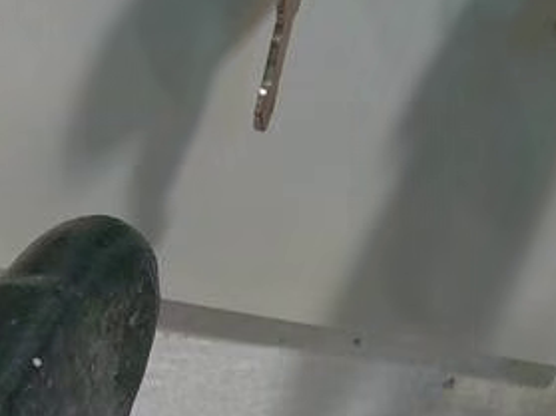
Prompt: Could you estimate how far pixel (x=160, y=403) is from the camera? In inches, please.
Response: 9.6

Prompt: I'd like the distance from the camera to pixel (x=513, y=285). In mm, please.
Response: 233

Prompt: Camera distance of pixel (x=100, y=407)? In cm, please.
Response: 8.3

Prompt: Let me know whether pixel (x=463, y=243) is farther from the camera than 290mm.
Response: No

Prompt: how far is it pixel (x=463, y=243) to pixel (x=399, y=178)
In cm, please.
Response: 2.9

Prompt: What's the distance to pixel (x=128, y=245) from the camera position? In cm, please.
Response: 9.5

